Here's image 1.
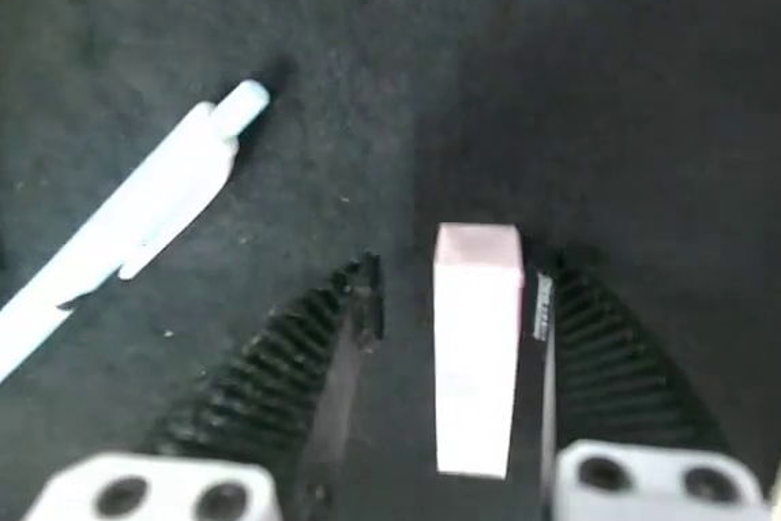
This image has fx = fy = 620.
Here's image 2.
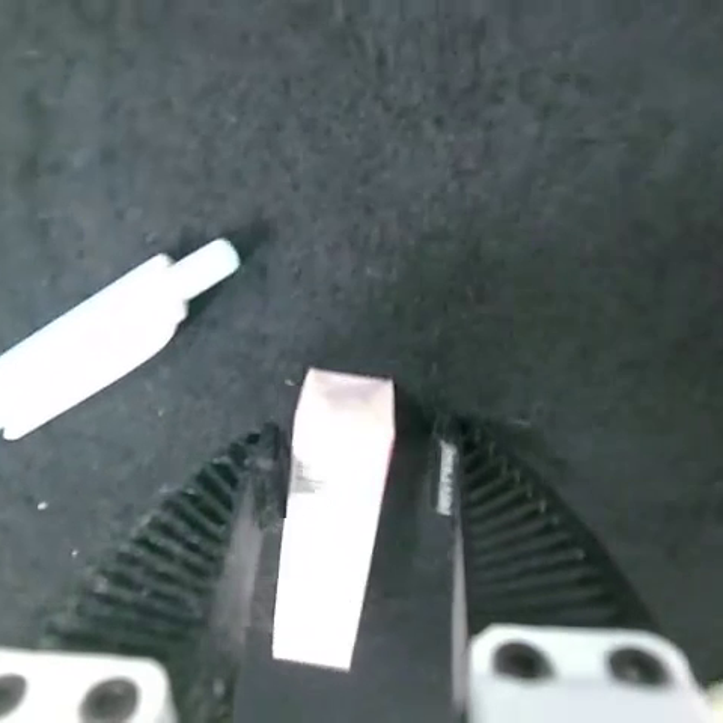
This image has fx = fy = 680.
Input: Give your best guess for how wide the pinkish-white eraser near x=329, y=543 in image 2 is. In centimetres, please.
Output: Edge to edge, the pinkish-white eraser near x=329, y=543 in image 2 spans 1.7 centimeters.
